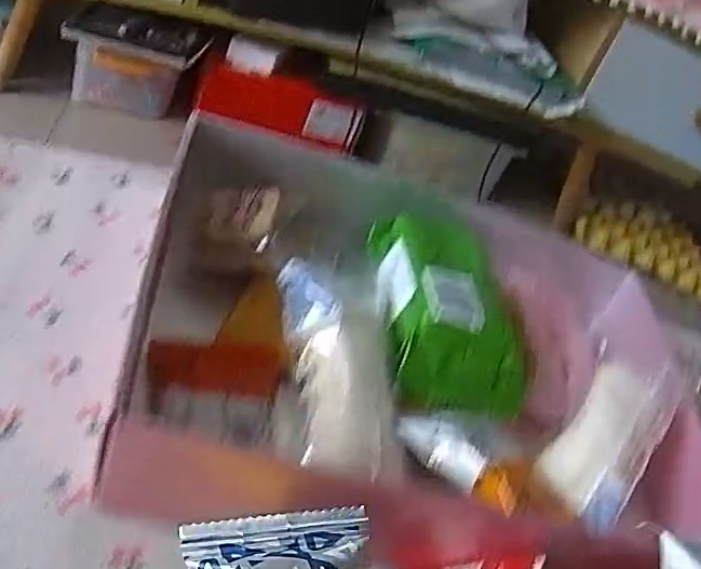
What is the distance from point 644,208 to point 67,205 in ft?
4.04

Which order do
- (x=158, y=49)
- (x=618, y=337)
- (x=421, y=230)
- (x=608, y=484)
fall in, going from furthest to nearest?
(x=158, y=49) > (x=618, y=337) > (x=421, y=230) > (x=608, y=484)

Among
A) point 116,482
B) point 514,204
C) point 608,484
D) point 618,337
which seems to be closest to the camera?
point 116,482

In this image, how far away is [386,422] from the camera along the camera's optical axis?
291mm

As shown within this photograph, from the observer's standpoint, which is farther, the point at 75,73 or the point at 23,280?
the point at 75,73

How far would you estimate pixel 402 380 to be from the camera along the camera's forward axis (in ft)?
1.03

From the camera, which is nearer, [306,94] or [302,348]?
[302,348]

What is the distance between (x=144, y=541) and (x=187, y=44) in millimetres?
886

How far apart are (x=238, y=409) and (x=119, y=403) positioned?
0.222ft

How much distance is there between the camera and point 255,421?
283 millimetres

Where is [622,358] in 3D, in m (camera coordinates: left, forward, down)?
(-0.146, 0.414, 0.036)

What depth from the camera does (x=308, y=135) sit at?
3.630ft

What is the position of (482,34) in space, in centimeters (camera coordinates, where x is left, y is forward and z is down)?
(-17.9, 104.8, -34.4)

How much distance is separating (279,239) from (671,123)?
37.88 inches

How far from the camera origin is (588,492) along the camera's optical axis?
303 mm

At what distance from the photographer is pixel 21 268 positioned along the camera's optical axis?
31.4 centimetres

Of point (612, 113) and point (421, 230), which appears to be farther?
point (612, 113)

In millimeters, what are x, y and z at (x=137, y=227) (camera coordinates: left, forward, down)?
(97, 362, -28)

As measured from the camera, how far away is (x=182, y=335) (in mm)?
318

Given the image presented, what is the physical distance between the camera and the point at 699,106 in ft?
3.62

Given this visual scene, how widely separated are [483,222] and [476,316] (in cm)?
9.8

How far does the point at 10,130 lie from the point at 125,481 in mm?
872

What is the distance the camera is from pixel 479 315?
32.5cm
